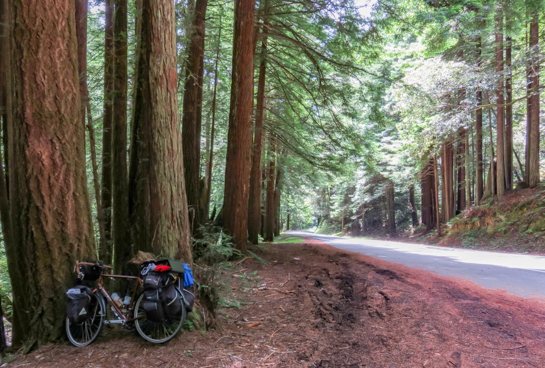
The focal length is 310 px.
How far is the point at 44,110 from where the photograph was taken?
12.6 ft

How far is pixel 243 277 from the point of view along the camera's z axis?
7.18 metres

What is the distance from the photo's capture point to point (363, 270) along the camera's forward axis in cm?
736

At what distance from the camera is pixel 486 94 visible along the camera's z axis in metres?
15.4

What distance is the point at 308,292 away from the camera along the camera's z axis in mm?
6008

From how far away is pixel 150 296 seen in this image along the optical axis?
3.54 metres

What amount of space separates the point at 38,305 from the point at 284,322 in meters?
3.20

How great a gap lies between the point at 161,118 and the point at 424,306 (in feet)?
15.4

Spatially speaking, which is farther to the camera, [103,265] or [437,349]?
[103,265]

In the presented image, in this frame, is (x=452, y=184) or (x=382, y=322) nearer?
(x=382, y=322)

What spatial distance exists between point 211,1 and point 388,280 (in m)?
9.17

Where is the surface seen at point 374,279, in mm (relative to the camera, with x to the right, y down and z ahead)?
(2058, 1937, 6309)

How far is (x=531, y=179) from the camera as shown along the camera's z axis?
14.9 m

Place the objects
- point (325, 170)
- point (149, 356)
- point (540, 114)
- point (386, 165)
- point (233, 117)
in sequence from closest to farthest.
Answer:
point (149, 356)
point (233, 117)
point (325, 170)
point (540, 114)
point (386, 165)

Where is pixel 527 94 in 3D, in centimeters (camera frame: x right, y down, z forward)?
(1121, -395, 1371)

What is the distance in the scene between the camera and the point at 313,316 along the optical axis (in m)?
4.80

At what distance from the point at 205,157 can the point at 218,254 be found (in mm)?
10559

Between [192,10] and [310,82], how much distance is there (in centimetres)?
483

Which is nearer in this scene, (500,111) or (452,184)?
(500,111)

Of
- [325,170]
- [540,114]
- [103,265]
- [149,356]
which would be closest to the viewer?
[149,356]

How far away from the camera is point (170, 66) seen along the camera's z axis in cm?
453

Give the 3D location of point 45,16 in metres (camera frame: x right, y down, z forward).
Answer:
(-2.82, -2.08, 3.87)

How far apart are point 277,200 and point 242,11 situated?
53.4 ft
